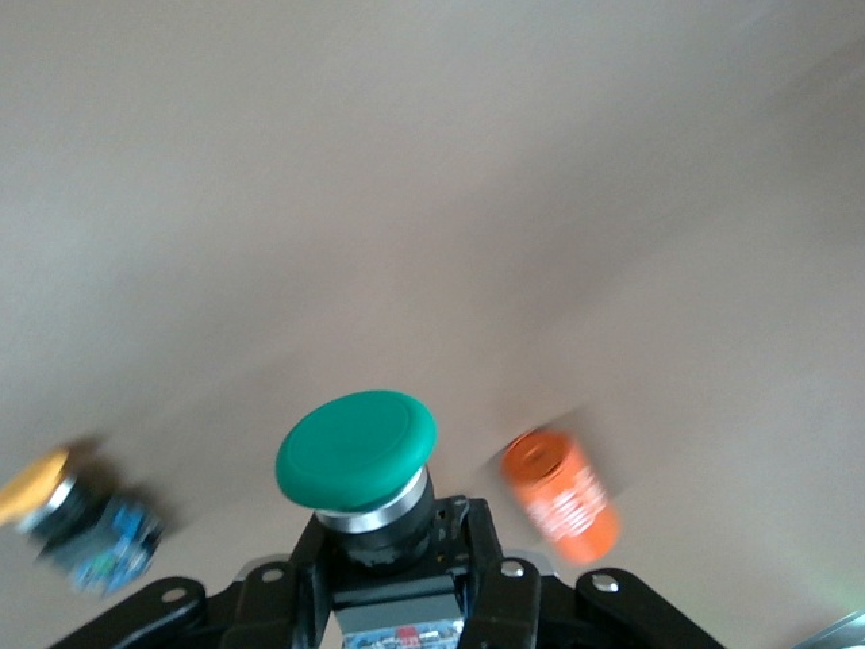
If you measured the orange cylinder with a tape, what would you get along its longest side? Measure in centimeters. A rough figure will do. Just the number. 9
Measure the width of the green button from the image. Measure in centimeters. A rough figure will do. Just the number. 4
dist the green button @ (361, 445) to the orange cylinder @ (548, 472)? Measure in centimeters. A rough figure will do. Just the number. 20
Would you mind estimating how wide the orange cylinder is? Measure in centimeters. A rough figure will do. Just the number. 5
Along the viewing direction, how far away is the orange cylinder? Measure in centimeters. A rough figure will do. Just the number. 30
